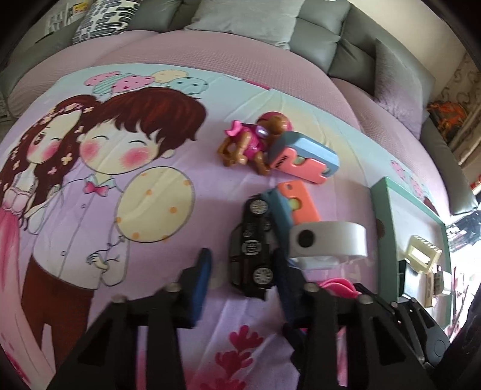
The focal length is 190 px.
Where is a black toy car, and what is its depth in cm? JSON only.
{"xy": [251, 270], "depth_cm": 10.4}
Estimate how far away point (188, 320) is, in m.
0.065
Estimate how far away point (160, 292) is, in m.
0.076
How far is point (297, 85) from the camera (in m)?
0.328
